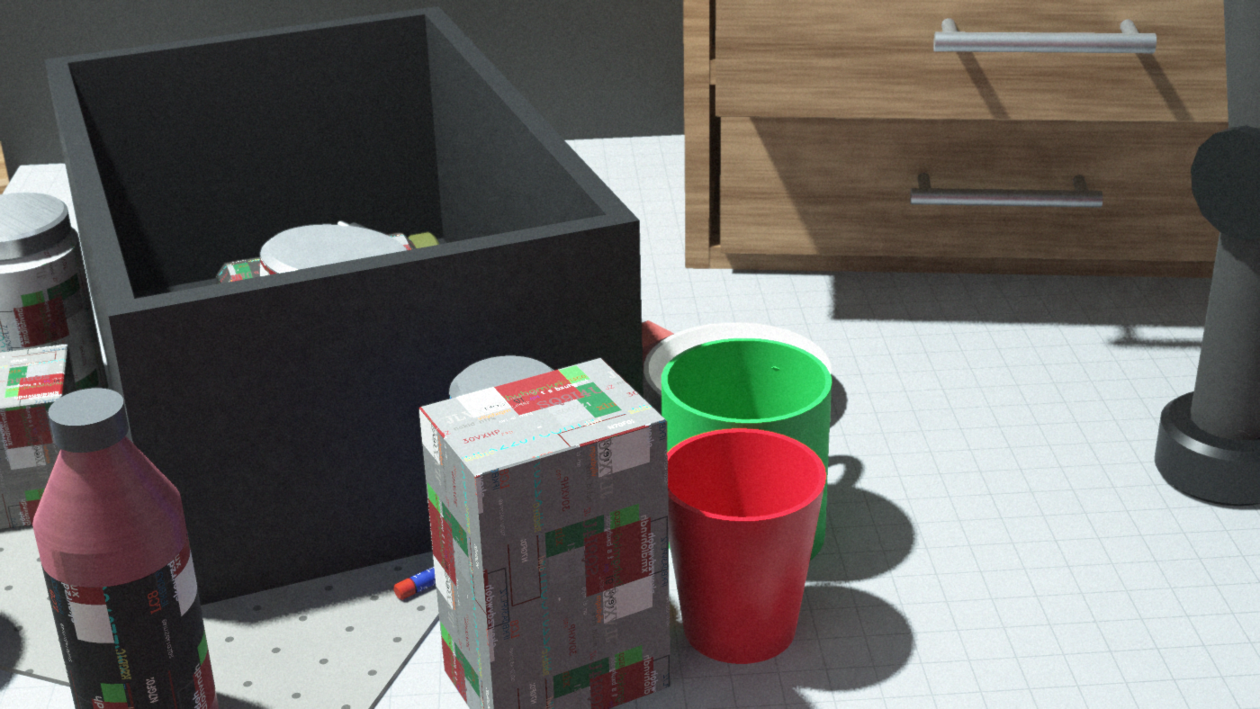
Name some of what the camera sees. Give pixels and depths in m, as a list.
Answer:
- box [551, 541]: 0.734 m

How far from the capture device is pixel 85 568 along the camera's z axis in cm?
70.7

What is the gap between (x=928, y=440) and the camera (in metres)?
0.99

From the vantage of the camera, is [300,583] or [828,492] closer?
[300,583]

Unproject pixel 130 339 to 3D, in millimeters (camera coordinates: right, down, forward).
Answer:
(-230, -7, 788)

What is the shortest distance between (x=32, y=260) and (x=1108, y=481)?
24.43 inches

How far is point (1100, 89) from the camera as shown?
39.41 inches

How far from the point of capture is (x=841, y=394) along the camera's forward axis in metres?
1.04

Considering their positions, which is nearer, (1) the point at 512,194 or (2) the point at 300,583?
(2) the point at 300,583

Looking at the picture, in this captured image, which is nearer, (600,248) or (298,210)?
(600,248)

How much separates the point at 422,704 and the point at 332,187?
1.603 feet

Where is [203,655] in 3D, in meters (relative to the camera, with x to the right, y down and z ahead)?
(-0.191, 0.135, 0.765)

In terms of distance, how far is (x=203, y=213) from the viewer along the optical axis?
3.809ft

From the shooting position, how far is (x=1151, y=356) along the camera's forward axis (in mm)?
1074

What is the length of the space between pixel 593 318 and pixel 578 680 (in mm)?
192

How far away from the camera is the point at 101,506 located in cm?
70.3

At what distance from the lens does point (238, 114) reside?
1138 millimetres

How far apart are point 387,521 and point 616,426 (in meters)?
0.20
